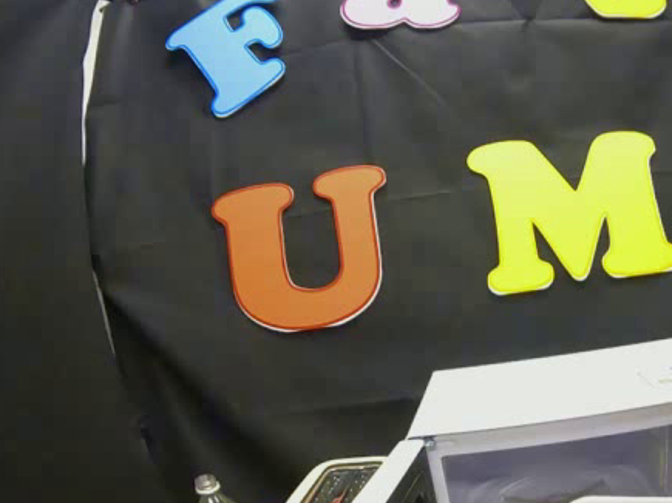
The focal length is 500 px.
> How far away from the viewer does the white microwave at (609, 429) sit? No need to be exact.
14 inches.
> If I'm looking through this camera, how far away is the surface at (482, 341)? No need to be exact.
30 inches.
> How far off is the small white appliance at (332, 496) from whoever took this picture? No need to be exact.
19 inches.
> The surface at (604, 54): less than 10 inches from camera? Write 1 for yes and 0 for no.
0
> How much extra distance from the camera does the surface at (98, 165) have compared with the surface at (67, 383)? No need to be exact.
7 inches.
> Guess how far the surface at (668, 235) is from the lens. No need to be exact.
28 inches.
